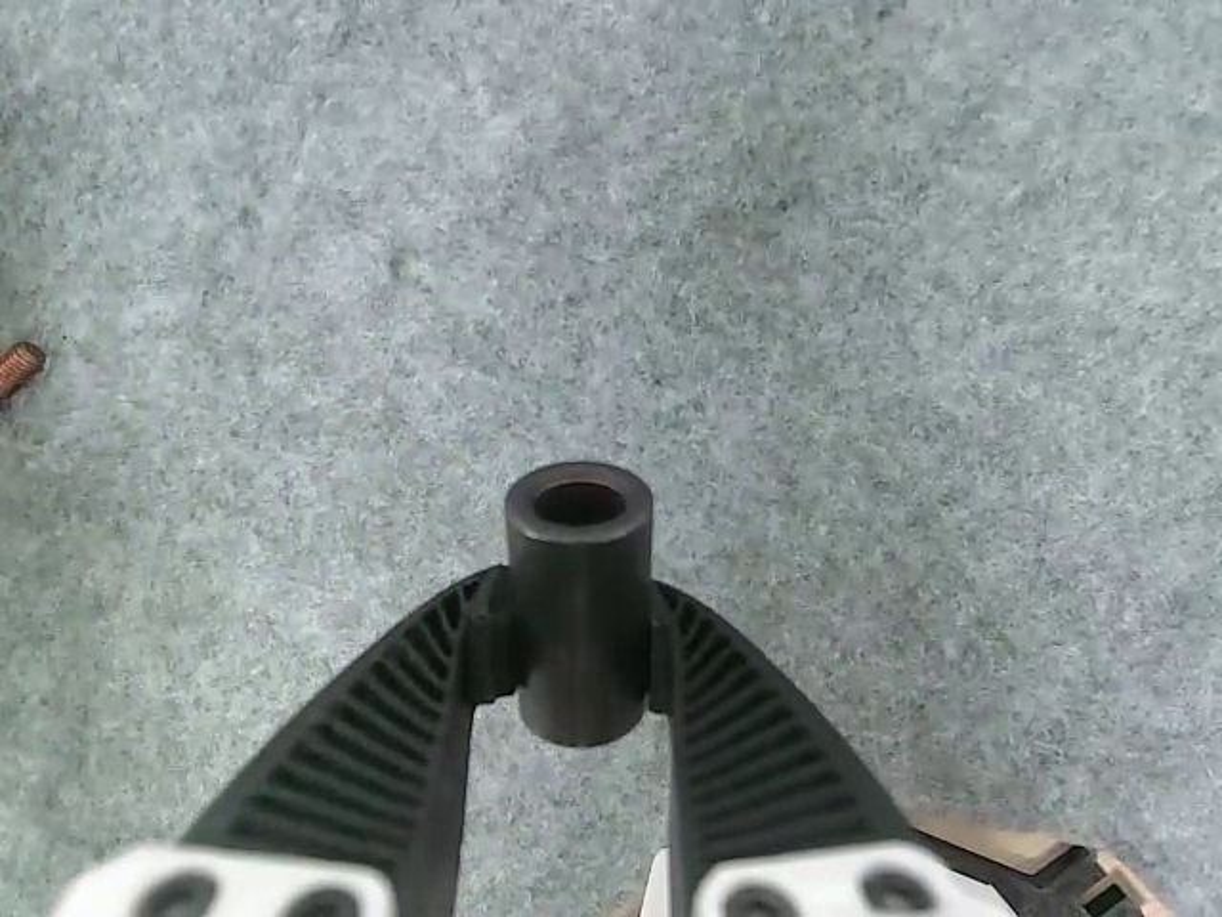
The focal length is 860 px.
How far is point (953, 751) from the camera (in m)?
0.220
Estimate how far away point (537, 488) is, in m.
0.122
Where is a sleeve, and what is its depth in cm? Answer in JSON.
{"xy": [577, 554], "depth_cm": 11.0}
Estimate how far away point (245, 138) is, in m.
0.254
